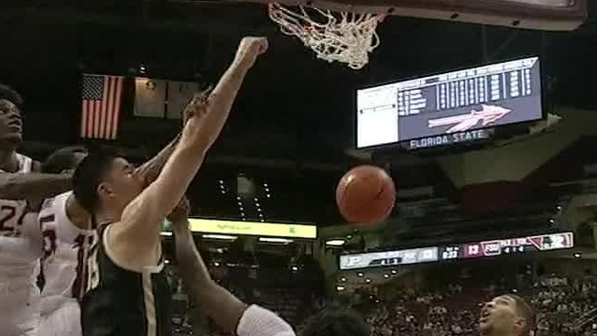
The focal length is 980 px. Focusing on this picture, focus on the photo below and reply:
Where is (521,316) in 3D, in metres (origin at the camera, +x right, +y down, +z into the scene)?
(1.06, 0.71, 4.61)

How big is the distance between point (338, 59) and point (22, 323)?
5.36m

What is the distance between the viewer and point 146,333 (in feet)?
10.6

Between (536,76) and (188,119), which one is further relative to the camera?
(536,76)

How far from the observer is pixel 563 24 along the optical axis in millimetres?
5738

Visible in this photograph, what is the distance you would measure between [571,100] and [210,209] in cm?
1270

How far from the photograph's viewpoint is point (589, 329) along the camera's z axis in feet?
81.2

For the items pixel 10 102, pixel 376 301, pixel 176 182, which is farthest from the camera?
pixel 376 301

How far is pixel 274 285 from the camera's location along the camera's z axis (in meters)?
34.5

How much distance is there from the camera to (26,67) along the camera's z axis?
91.0 feet

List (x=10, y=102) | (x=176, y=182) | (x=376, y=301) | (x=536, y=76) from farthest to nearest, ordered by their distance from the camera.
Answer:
(x=376, y=301), (x=536, y=76), (x=10, y=102), (x=176, y=182)

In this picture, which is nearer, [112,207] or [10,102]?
[112,207]

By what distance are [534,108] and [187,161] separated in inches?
770

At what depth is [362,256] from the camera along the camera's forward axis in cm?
3176

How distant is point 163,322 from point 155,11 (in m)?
21.8

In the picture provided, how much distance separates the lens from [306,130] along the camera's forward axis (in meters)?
32.6

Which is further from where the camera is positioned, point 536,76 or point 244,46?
point 536,76

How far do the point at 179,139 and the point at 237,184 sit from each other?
30504mm

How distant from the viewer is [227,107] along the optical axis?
10.1 ft

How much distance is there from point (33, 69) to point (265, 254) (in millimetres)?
12474

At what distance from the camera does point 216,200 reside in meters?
34.2

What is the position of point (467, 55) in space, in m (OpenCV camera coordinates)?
(4.65, -3.09, 26.80)

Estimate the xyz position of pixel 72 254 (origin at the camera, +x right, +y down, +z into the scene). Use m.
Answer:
(-0.93, 0.36, 4.06)
